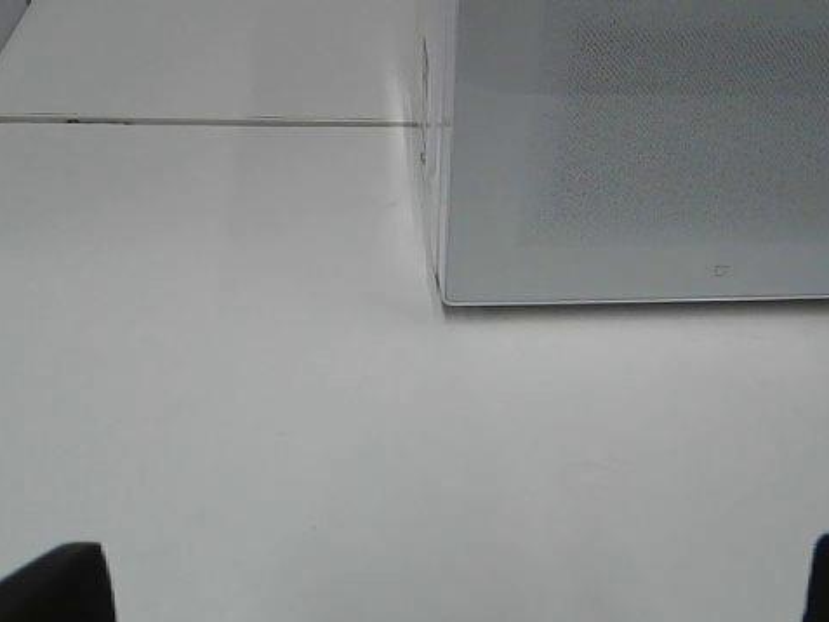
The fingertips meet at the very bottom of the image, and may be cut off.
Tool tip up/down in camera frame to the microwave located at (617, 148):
up
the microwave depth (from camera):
46cm
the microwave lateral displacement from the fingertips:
9cm to the right
